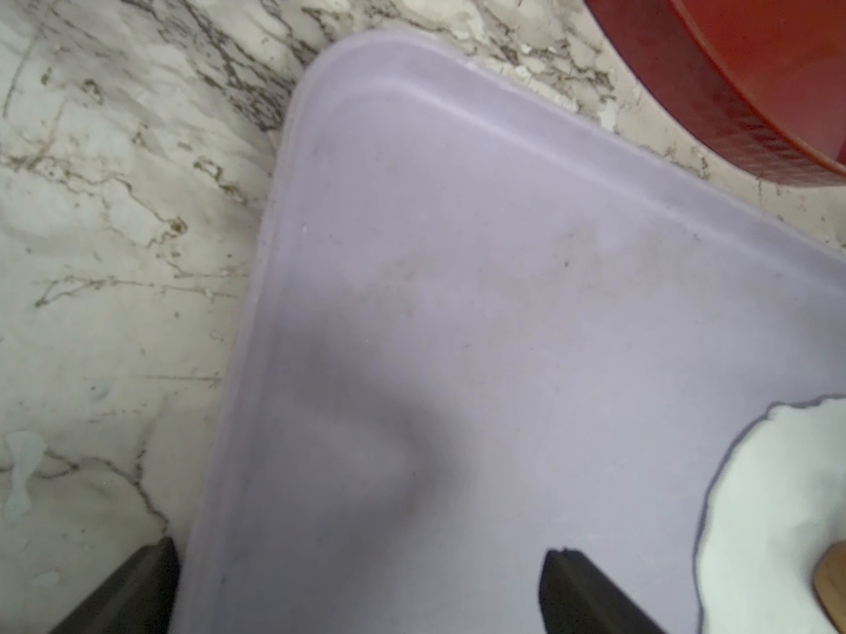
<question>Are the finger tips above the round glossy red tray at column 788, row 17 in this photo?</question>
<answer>No</answer>
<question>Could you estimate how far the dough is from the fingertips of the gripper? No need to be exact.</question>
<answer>181 mm</answer>
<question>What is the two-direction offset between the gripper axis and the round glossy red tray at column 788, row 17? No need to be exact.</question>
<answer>Right by 199 mm, then up by 107 mm</answer>
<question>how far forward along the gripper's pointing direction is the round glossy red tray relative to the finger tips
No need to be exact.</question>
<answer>184 mm</answer>
